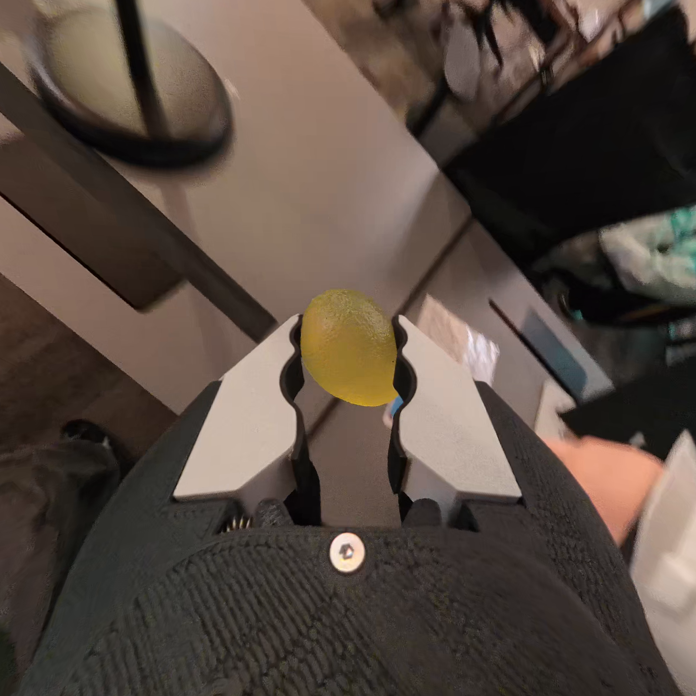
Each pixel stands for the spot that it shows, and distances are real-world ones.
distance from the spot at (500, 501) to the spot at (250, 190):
0.558 metres.
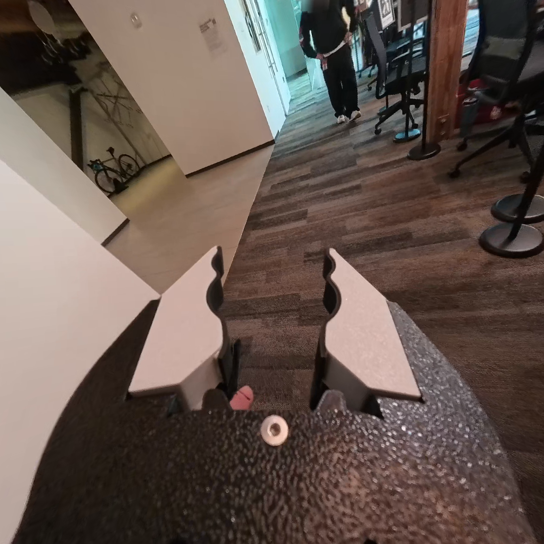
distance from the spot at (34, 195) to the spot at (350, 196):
2.043 metres.
